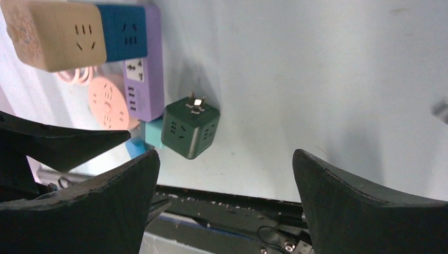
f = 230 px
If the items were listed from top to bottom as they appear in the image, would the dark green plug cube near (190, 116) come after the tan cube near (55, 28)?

yes

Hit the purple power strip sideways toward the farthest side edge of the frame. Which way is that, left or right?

right

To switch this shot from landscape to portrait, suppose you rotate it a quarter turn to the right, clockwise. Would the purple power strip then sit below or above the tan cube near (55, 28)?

below

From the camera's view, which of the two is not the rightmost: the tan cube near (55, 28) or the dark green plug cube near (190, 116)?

the tan cube

